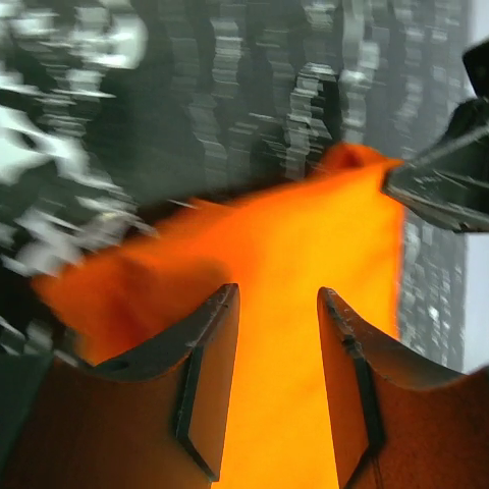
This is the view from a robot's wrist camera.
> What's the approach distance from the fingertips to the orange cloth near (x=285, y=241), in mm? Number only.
43
